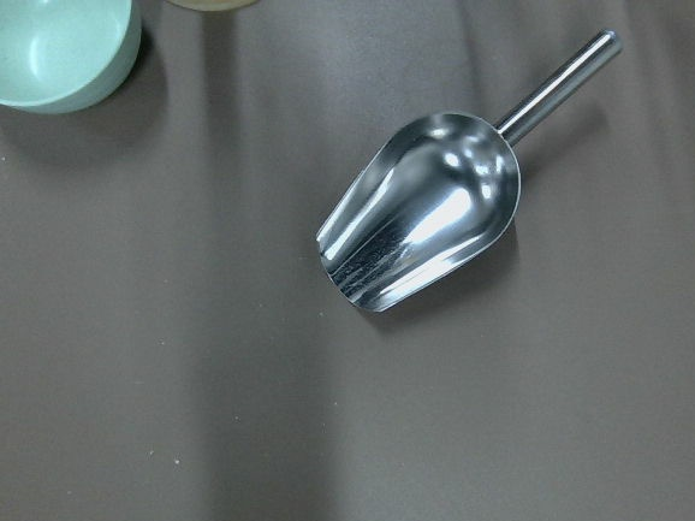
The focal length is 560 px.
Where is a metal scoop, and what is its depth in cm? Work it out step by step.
Position in the image: (434, 199)
Endpoints: (444, 113), (512, 215)
Apparent size = sqrt((512 - 444)^2 + (215 - 113)^2) = 123 px
Physical size ≈ 7.9 cm
Depth = focal length * physical size / apparent size = 560 * 7.9 / 123 = 36.0 cm
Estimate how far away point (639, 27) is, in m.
0.402
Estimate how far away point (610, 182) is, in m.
0.390
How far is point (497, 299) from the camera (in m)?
0.386
